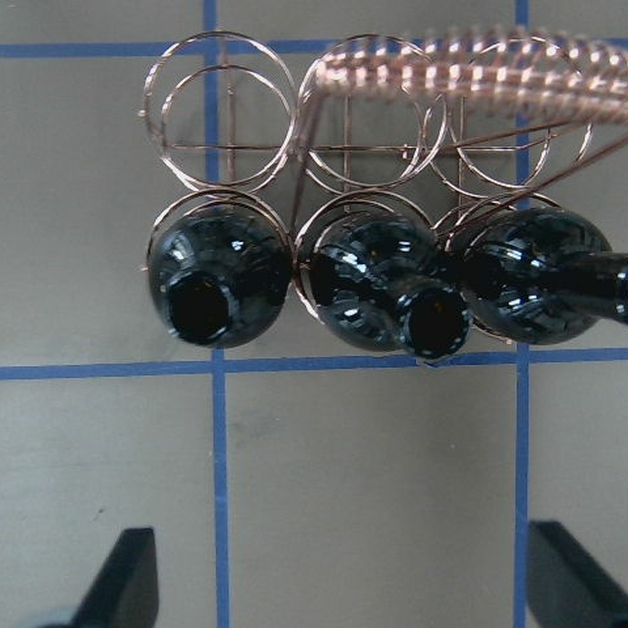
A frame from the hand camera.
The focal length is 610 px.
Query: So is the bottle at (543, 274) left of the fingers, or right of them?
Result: Right.
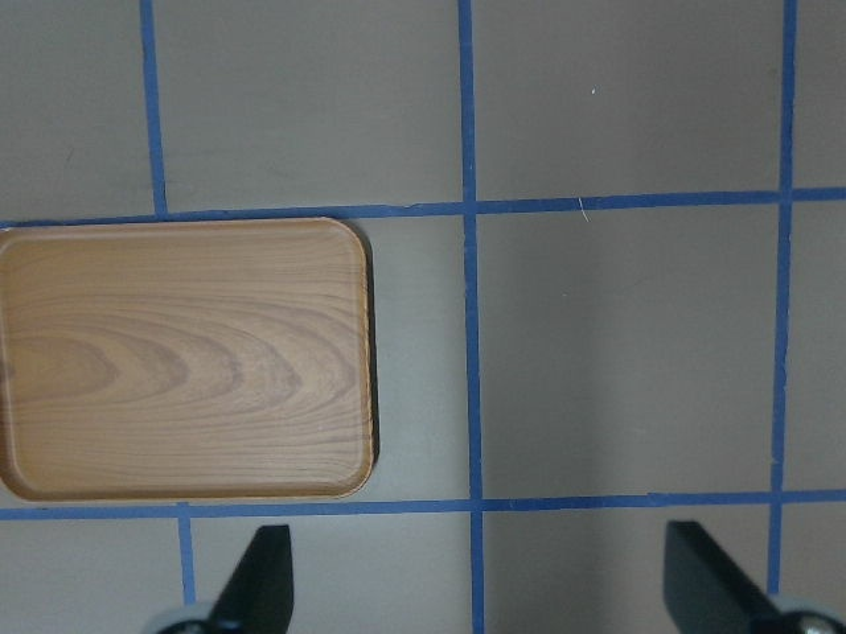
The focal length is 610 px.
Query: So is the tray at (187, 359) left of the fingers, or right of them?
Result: Left.
